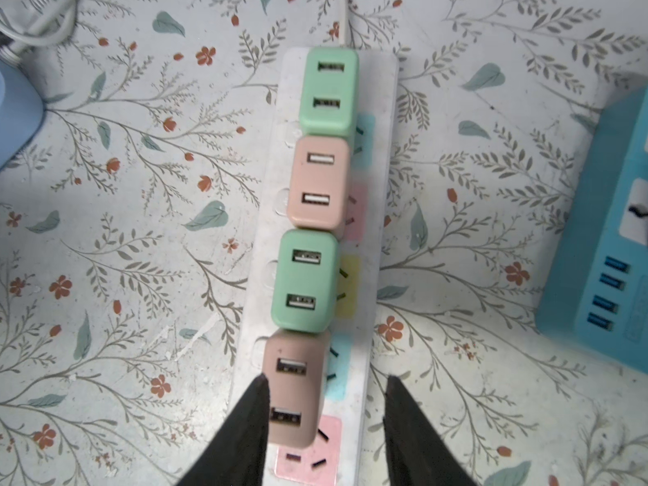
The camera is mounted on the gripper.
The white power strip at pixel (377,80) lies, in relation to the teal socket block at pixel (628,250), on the left side of it in the image.
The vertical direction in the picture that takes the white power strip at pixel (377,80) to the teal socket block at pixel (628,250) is down.
